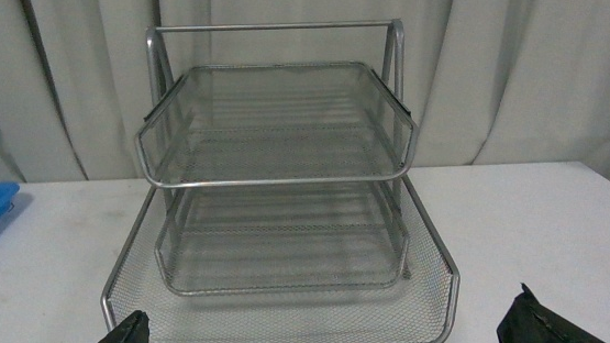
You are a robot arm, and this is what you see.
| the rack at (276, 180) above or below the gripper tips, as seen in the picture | above |
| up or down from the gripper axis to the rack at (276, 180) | down |
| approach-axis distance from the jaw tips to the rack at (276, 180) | 28 centimeters |
